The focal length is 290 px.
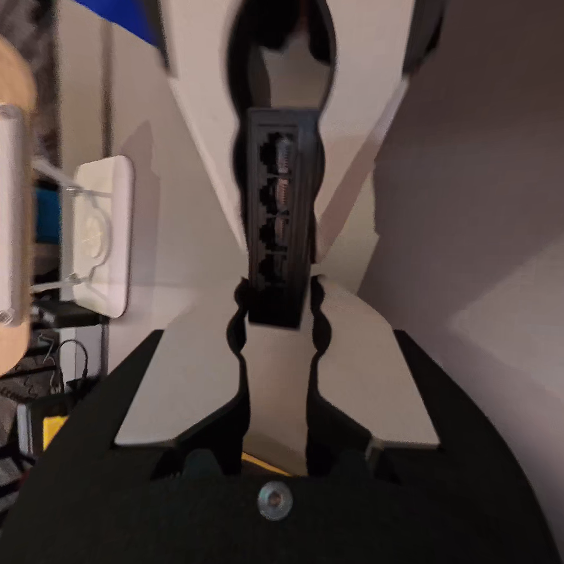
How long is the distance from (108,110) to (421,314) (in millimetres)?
481

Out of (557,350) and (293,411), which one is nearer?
(557,350)

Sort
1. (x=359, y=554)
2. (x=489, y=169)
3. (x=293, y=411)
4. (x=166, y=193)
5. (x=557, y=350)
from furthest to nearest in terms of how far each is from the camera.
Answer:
(x=166, y=193), (x=293, y=411), (x=489, y=169), (x=557, y=350), (x=359, y=554)

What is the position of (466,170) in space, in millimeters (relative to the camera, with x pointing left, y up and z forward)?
(-115, 68, 185)

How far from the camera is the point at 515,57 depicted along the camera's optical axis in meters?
0.173

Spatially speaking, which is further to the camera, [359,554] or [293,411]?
[293,411]

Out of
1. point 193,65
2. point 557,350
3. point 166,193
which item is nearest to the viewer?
point 193,65

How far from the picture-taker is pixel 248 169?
10.7 cm

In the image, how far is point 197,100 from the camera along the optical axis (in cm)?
10.0

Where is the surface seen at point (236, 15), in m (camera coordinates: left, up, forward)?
(0.013, 0.076, 0.088)

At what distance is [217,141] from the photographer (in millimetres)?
104

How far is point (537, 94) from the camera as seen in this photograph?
167 mm

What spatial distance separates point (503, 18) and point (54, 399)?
2.013 ft

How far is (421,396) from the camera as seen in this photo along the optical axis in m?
0.070

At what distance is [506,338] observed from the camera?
0.559ft

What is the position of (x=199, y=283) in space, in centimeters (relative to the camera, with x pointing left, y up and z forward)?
(9.2, -0.3, 31.8)

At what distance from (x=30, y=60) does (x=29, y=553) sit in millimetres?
3411

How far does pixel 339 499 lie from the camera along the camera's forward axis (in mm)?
47

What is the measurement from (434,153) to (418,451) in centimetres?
19.4

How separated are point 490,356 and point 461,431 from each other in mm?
143

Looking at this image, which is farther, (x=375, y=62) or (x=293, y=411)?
(x=293, y=411)

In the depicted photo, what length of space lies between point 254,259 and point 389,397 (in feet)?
0.238

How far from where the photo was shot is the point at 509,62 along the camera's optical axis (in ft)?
0.574
